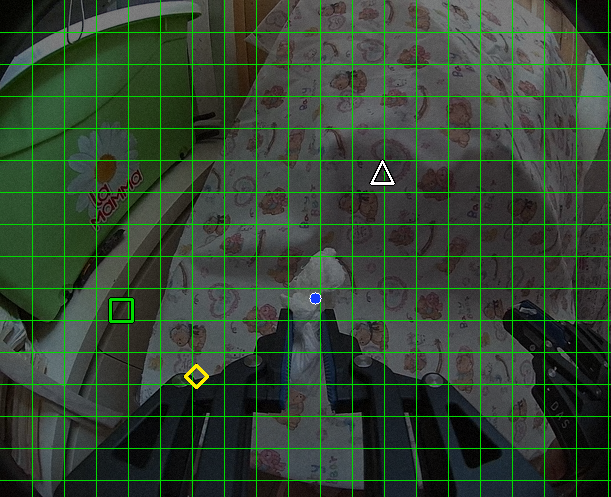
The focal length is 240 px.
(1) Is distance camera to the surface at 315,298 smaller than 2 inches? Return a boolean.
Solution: False
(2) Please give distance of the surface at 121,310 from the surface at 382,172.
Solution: 12.6 inches or so.
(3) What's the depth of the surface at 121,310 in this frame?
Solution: Maybe 8.6 inches.
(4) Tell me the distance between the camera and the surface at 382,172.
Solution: 6.9 inches, roughly.
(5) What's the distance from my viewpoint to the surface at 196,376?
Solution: The depth is 6.6 inches.
